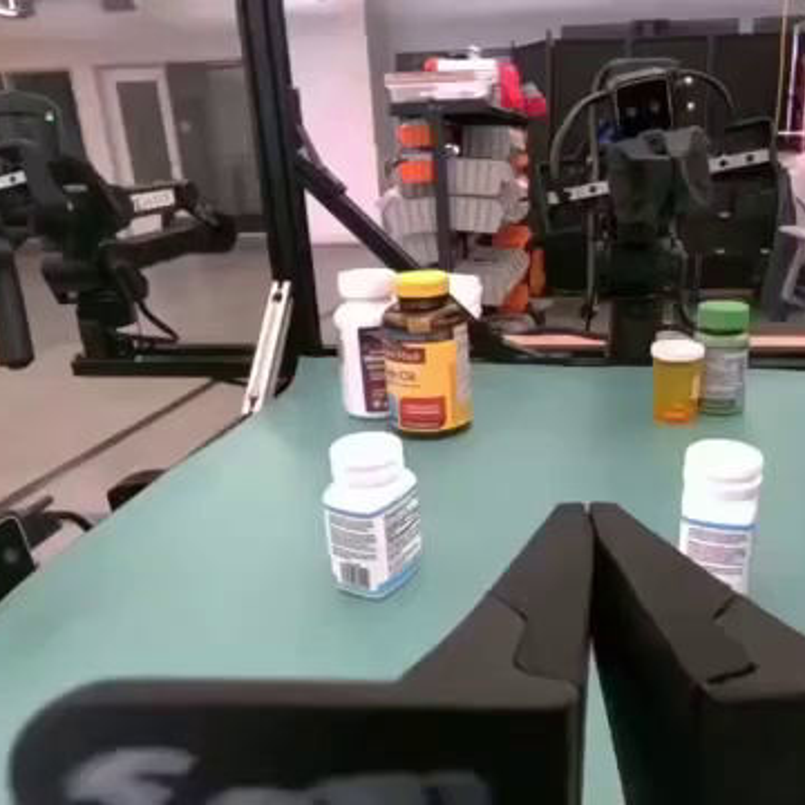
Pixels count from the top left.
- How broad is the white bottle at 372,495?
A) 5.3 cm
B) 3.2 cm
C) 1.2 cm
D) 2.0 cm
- A
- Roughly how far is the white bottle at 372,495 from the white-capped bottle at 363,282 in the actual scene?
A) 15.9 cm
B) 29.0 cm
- B
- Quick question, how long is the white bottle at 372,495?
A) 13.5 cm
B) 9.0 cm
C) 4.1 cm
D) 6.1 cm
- B
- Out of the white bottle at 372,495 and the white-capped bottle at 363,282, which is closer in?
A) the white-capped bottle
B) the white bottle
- B
